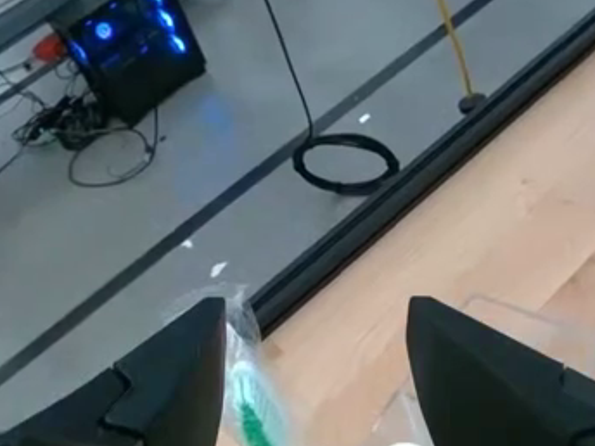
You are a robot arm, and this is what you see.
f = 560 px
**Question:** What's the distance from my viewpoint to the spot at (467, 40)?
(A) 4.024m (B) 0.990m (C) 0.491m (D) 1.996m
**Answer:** (D)

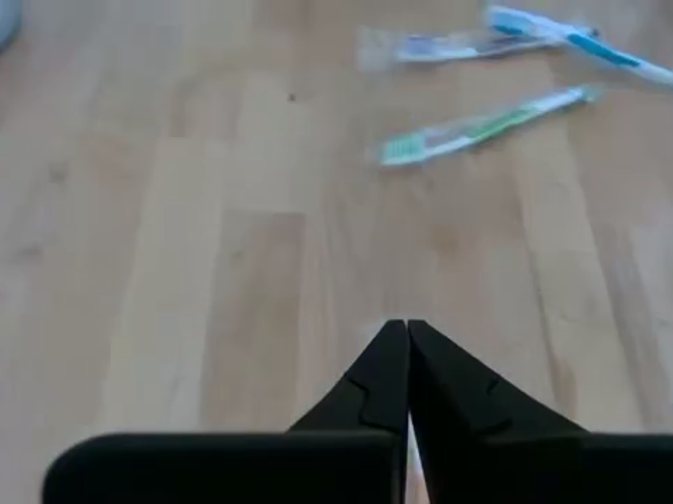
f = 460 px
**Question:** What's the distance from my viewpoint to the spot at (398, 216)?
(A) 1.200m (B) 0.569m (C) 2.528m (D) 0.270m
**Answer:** (D)

